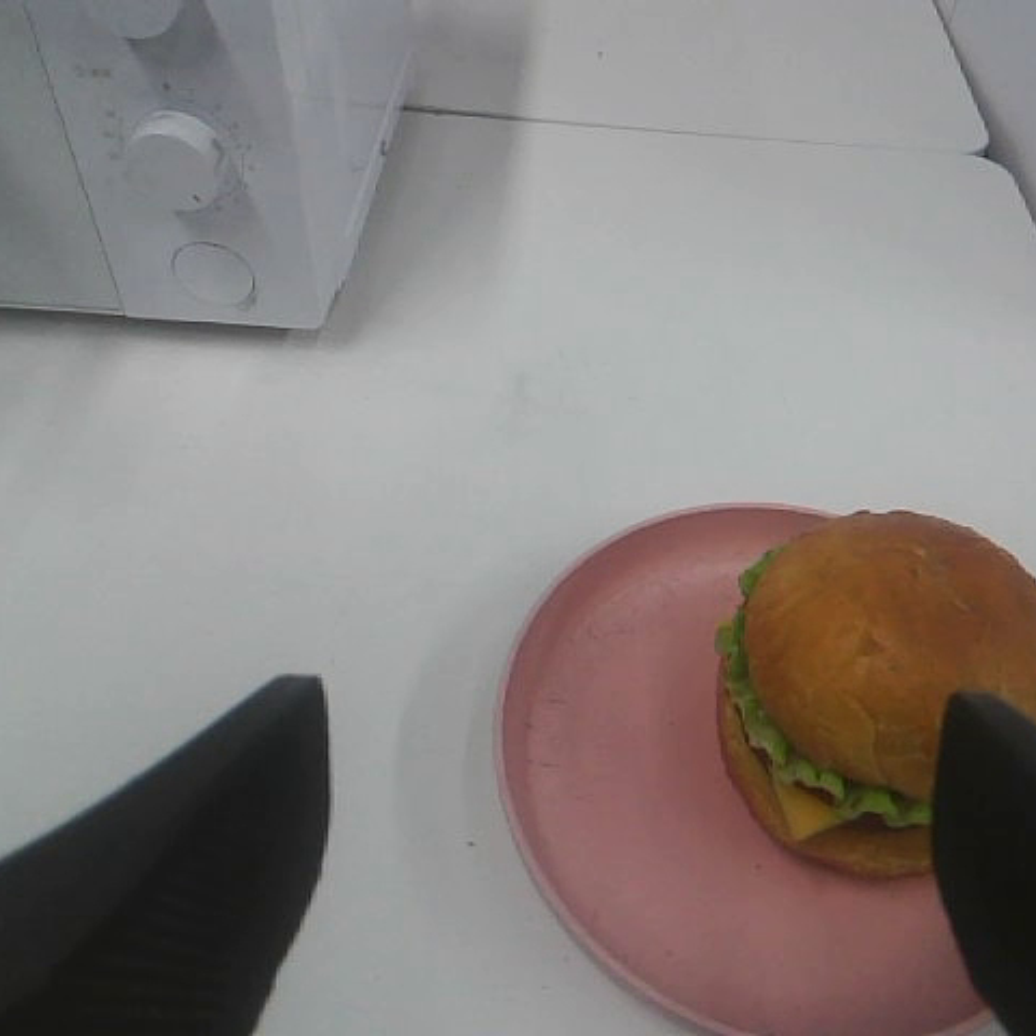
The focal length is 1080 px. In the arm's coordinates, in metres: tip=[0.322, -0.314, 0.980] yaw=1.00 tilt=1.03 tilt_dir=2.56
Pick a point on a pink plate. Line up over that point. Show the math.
Pink plate: pixel (614, 801)
Where the gripper would land: below the image
Error right in the image ≈ -0.002 m
Error up in the image ≈ 0.094 m
Image right, in the arm's axes = (cos(yaw), sin(yaw)) = (cos(1.00), sin(1.00)) = (0.540, 0.841)
Image up, in the arm's axes = (-sin(yaw), cos(yaw)) = (-0.841, 0.540)
Move = error right × image right + error up × image up = -0.002 × (0.540, 0.841) + 0.094 × (-0.841, 0.540) = (-0.080, 0.049) m
Goal = tip + move = (0.322, -0.314) + (-0.080, 0.049) = (0.242, -0.265) m
Length of the move = √((-0.080)² + 0.049²) = 0.094 m
Already lined up (within 0.02 m)? 0.094 ≥ 0.02, so no
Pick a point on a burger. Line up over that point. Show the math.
Burger: pixel (894, 680)
Where the gripper would land: below the image
Error right in the image ≈ 0.070 m
Error up in the image ≈ 0.093 m
Image right, in the arm's axes = (cos(yaw), sin(yaw)) = (cos(1.00), sin(1.00)) = (0.540, 0.841)
Image up, in the arm's axes = (-sin(yaw), cos(yaw)) = (-0.841, 0.540)
Move = error right × image right + error up × image up = 0.070 × (0.540, 0.841) + 0.093 × (-0.841, 0.540) = (-0.040, 0.109) m
Goal = tip + move = (0.322, -0.314) + (-0.040, 0.109) = (0.282, -0.205) m
Length of the move = √((-0.040)² + 0.109²) = 0.116 m
Already lined up (within 0.02 m)? 0.116 ≥ 0.02, so no
